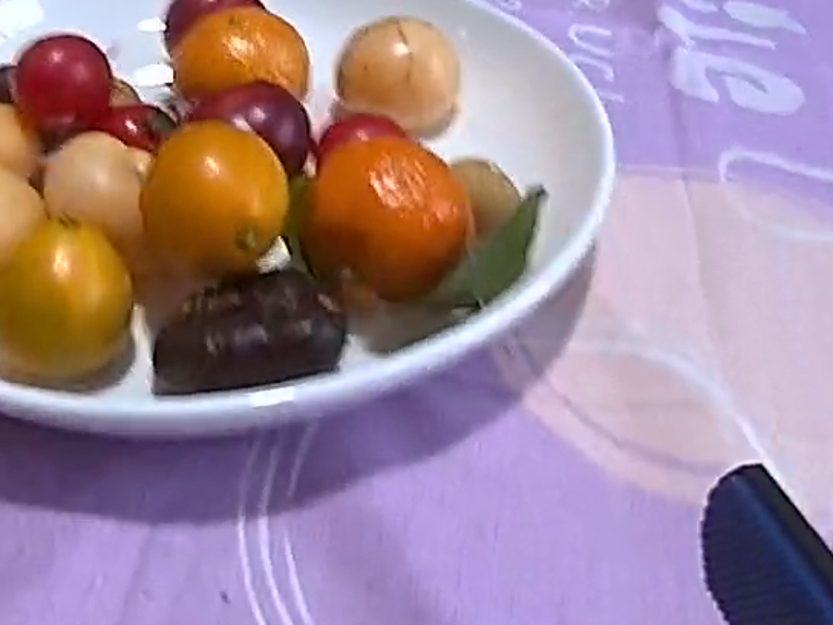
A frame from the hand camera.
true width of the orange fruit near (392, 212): 1.7in
